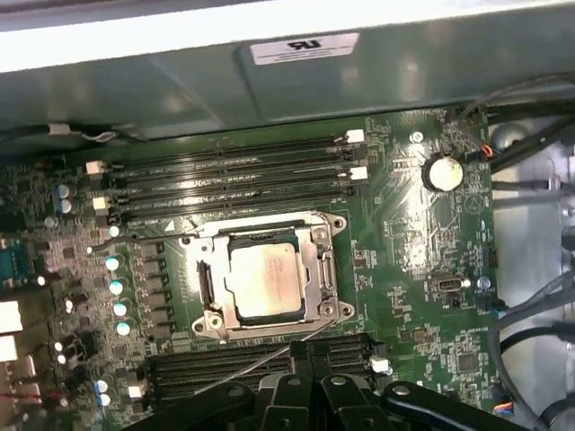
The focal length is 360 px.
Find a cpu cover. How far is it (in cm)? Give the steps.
Pixel: (319, 270)
Edge pixels: (258, 217), (269, 337)
Size in pixels = sqrt((269 - 258)**2 + (337 - 217)**2) = 121 px
Actual size ~ 7.6 cm
Depth = focal length * actual size / size in pixels = 360 * 7.6 / 121 = 22.6 cm
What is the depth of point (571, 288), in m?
0.167
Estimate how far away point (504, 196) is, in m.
0.232
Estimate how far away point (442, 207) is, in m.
0.218
